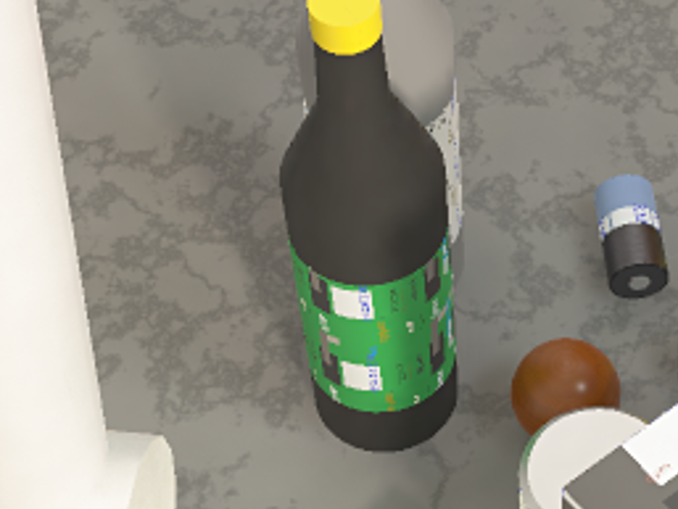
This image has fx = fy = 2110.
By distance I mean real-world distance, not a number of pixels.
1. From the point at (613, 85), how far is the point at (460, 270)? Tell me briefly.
Roughly 0.163 meters.
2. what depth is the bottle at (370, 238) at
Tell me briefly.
0.947 meters or so.
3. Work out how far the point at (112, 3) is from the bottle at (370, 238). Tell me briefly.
Roughly 0.407 meters in a straight line.
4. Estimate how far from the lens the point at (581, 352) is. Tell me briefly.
Looks like 1.060 meters.
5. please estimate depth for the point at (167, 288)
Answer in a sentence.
I'd say 1.170 meters.
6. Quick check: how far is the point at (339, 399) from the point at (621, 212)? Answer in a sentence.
The distance is about 0.193 meters.
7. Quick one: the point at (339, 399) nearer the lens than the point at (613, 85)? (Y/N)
Y
